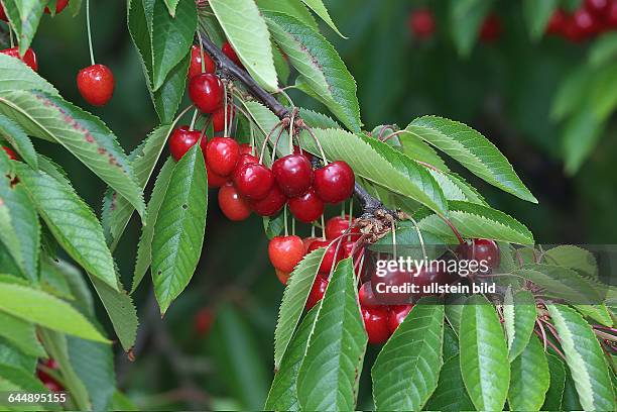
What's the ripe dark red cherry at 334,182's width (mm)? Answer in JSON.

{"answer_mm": 23}

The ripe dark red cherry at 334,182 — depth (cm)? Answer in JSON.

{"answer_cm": 73.5}

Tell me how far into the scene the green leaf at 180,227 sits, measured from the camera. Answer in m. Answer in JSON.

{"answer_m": 0.727}

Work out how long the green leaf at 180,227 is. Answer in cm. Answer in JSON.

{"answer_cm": 9.1}

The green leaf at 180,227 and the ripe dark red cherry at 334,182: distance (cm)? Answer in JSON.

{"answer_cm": 8.5}

